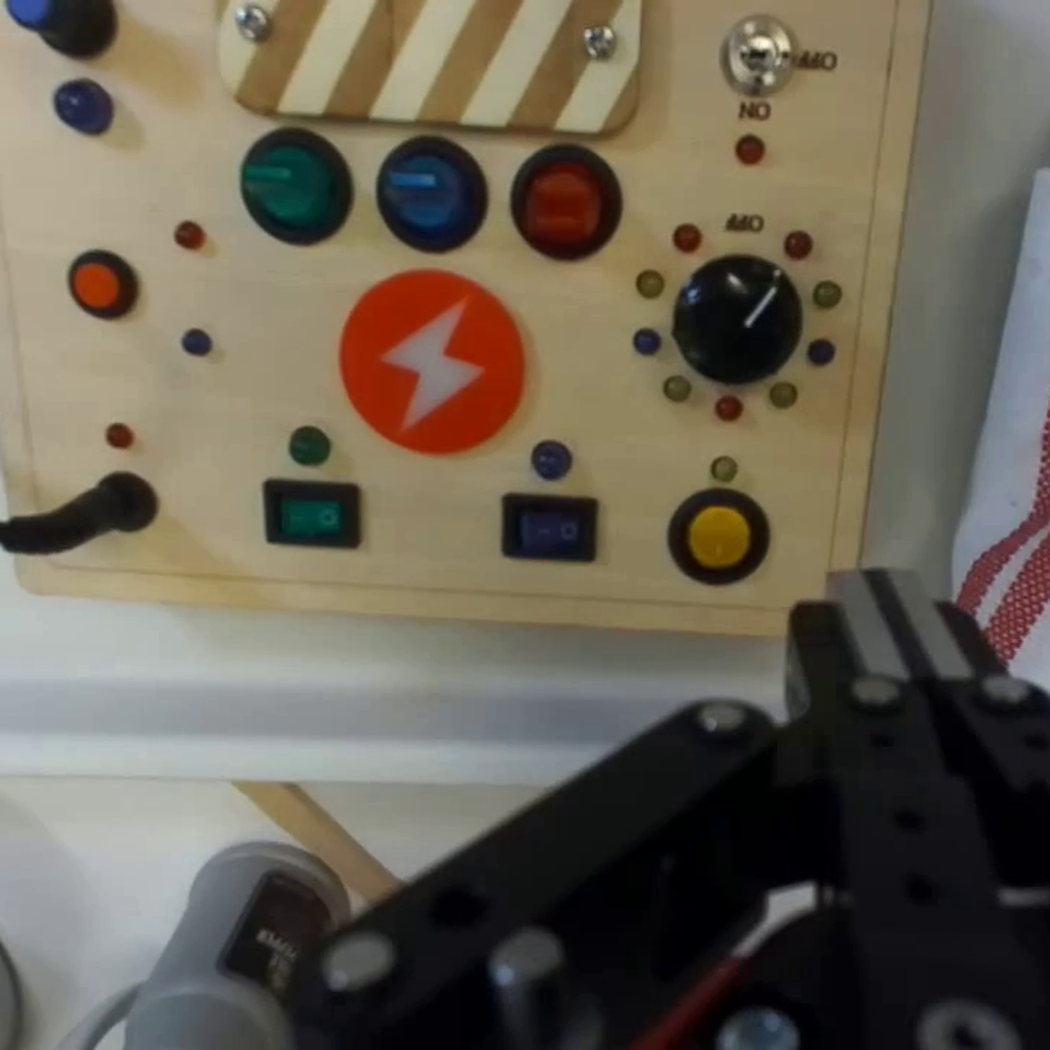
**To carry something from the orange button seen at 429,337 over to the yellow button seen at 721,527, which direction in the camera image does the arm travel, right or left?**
right

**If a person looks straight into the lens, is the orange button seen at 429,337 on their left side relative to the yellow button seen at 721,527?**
no

